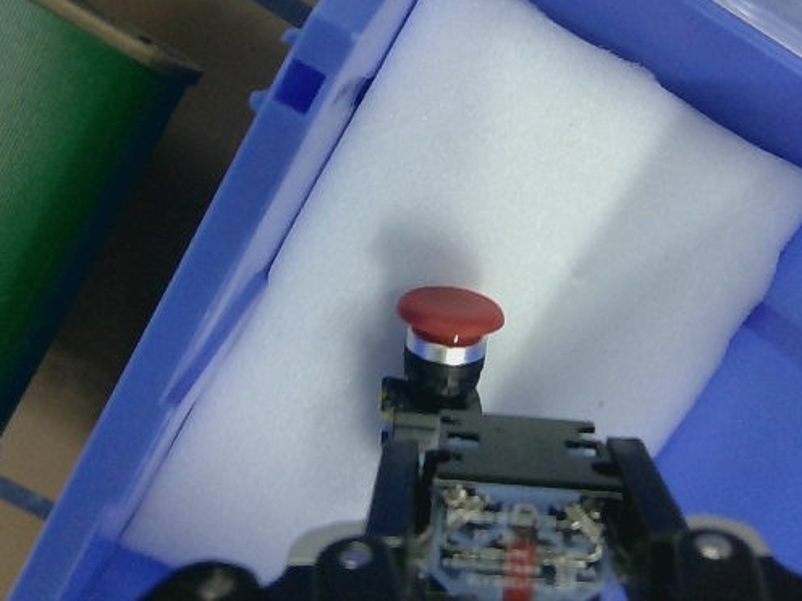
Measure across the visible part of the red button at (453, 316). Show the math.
Real span ≈ 3.6 cm
Edges: (398, 304), (499, 327)
Apparent span = √((499 − 398)² + (327 − 304)²) = 104 px
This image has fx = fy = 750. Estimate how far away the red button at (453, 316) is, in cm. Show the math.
Distance = focal length × real span / apparent span = 750 × 3.6 / 104 = 26.0 cm
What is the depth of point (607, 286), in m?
0.295
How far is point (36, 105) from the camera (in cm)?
22.4
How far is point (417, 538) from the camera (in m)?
0.140
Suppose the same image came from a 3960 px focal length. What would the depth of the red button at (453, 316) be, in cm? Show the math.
Distance = focal length × real span / apparent span = 3960 × 3.6 / 104 = 137.1 cm
